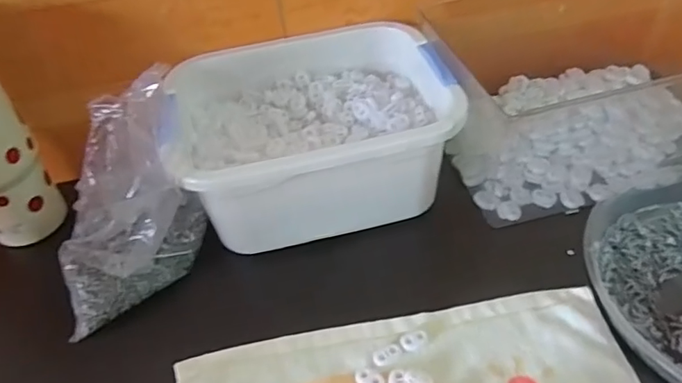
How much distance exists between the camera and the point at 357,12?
1.744 feet

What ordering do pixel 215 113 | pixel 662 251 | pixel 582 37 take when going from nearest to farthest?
1. pixel 662 251
2. pixel 215 113
3. pixel 582 37

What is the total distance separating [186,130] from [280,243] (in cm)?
13.8

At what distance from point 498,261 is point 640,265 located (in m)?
0.117

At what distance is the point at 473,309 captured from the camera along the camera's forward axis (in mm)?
423

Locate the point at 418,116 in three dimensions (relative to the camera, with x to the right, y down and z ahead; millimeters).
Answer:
(70, -67, 468)

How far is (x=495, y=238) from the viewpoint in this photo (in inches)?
19.40

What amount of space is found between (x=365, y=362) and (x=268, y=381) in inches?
2.99

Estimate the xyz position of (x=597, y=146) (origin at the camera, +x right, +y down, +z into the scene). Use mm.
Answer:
(262, -46, 531)

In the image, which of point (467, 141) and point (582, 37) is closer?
point (467, 141)

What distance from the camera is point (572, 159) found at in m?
0.525

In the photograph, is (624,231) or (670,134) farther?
(670,134)

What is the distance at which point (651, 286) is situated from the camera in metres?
0.428

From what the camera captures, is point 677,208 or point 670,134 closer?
point 677,208

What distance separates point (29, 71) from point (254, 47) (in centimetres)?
23.1

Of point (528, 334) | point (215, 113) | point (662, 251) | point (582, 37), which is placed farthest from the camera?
point (582, 37)

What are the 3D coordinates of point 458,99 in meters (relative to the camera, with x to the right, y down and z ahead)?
(0.096, -0.075, 0.427)

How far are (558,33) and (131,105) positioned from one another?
54.4cm

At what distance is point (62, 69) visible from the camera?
559 millimetres

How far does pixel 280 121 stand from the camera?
51.9 cm

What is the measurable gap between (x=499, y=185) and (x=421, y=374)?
8.51 inches

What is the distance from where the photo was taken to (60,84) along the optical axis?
1.851 feet

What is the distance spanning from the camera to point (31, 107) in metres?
0.546
